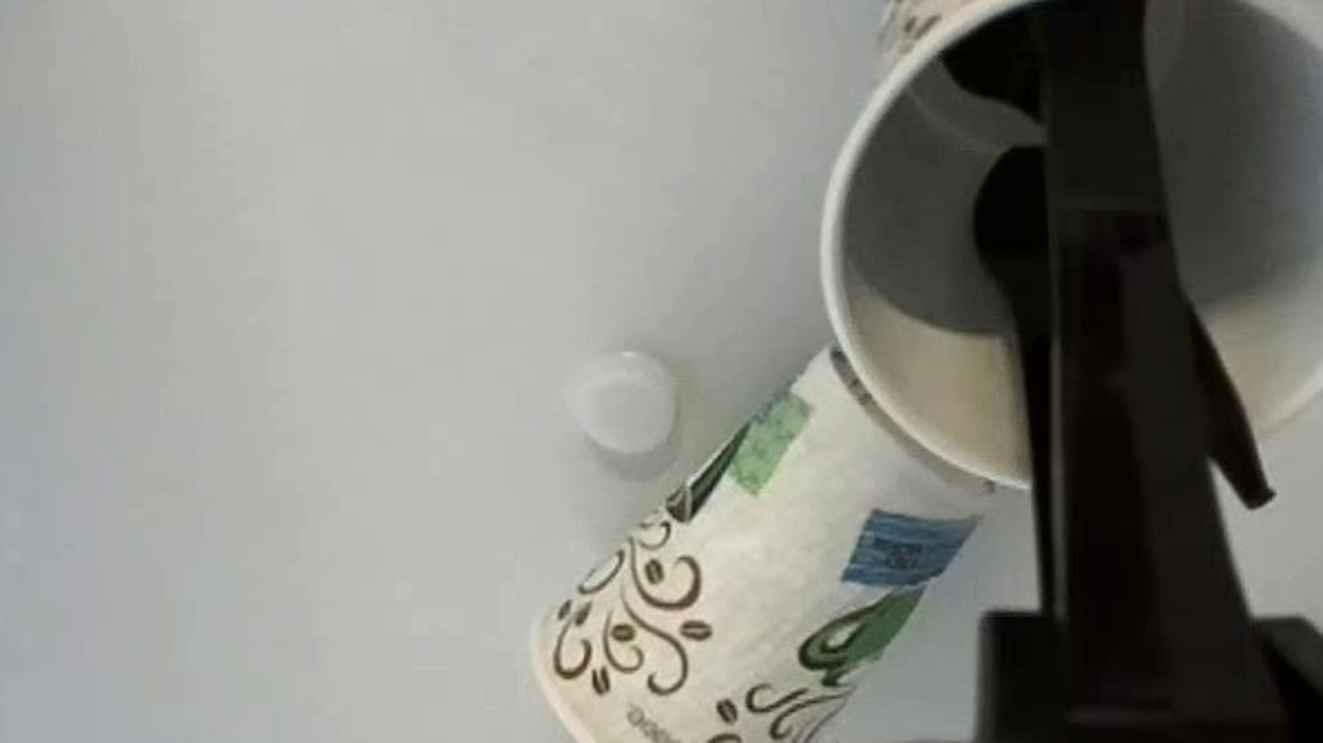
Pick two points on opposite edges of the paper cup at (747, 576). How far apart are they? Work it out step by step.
Real span: about 6.9 cm
Edge pixels: (669, 498), (855, 684)
Span in the image = sqrt((855 - 669)^2 + (684 - 498)^2) = 263 px
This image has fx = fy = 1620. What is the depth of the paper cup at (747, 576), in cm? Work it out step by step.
Depth = focal length * real span / span in the image = 1620 * 6.9 / 263 = 42.5 cm
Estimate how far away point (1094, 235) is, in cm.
21.5
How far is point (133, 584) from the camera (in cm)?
49.5
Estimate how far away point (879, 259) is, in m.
0.278
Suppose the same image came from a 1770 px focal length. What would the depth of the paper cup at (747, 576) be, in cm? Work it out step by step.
Depth = focal length * real span / span in the image = 1770 * 6.9 / 263 = 46.4 cm
